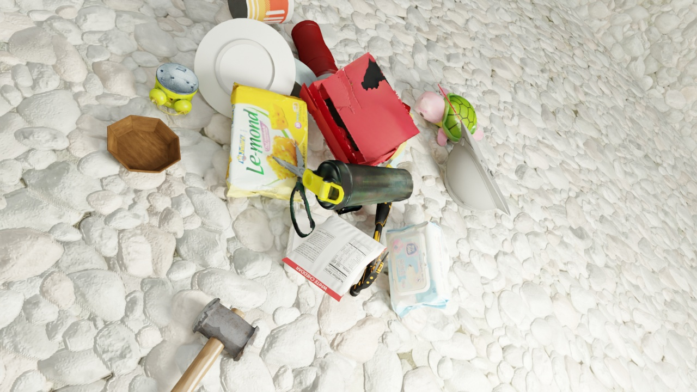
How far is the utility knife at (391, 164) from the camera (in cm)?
119.9
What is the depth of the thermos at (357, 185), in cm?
98.0
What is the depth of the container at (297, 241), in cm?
95.8
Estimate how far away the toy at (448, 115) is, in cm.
139.5
